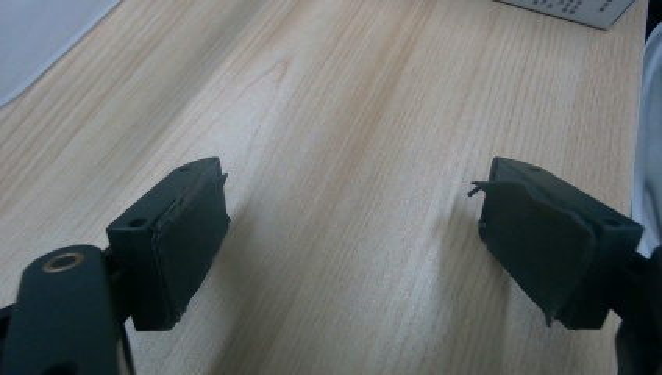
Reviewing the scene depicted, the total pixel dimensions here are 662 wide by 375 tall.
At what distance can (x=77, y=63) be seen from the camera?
0.128 meters

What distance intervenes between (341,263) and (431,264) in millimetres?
26

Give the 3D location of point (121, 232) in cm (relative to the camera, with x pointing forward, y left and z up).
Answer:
(5.9, 3.7, -0.8)

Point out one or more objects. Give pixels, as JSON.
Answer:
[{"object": "box", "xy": [570, 8]}]

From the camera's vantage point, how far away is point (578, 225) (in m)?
0.061

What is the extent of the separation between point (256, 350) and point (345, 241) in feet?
0.124

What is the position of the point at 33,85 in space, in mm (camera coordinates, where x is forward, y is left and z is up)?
(123, 109, 38)

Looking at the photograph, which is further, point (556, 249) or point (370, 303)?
point (370, 303)

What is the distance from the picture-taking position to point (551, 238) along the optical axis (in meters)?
0.067

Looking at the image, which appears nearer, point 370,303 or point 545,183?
point 545,183

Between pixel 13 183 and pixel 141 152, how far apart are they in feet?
0.130

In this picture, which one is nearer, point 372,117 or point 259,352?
point 259,352

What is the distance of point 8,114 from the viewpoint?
118 mm

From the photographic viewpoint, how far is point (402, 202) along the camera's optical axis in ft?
0.347

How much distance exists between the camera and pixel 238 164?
11.1cm

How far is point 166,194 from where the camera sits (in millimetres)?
70

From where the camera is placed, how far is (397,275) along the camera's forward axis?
3.80 inches

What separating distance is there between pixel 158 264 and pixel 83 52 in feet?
0.380
